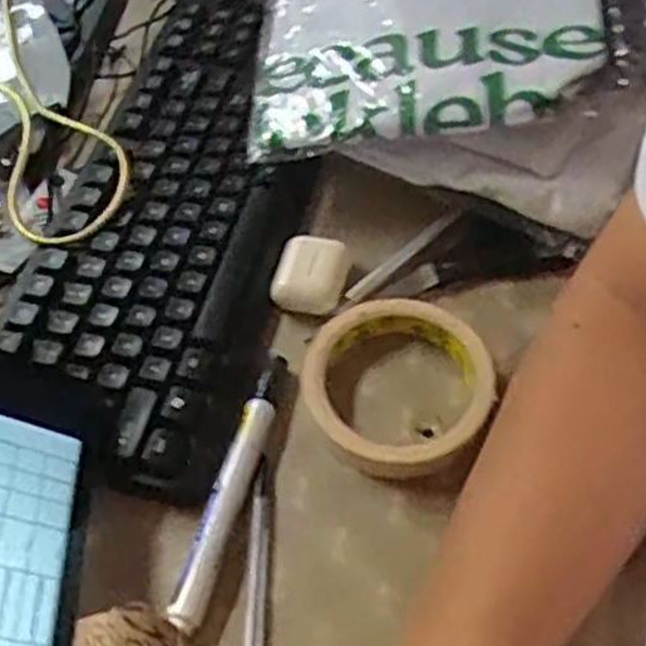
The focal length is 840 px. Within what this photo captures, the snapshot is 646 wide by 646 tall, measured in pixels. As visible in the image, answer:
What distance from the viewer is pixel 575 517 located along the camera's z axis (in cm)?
35.2

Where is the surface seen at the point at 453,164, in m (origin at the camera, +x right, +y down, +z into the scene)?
(0.074, -0.090, 0.475)

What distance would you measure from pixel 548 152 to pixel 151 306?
0.783 feet

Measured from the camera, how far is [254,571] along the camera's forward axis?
0.391m

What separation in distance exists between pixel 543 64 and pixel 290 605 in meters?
0.312

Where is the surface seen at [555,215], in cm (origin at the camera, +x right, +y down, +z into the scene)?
(13.0, -6.1, 47.0)

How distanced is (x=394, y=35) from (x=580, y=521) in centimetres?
29.7

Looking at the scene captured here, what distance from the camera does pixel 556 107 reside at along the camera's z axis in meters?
0.452

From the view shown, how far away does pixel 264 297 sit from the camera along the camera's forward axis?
471 mm

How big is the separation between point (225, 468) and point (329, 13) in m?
0.298

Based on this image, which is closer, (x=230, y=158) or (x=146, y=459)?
(x=146, y=459)

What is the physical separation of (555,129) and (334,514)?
0.244 meters

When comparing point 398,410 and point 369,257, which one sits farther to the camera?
point 369,257

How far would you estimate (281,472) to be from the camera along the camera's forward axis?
42.1 centimetres

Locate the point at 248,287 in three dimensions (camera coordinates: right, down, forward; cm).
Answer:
(-4.1, -2.0, 47.0)

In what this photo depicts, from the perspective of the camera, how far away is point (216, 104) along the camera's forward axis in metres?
0.539

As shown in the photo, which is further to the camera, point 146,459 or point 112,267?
point 112,267

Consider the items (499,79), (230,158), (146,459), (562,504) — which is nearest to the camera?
(562,504)

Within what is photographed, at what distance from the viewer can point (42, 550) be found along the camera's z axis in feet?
1.157

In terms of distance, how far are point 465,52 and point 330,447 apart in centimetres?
23.4

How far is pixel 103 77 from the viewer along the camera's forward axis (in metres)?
0.597

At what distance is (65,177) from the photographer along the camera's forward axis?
1.741ft

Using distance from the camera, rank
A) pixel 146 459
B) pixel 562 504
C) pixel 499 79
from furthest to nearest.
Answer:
pixel 499 79
pixel 146 459
pixel 562 504
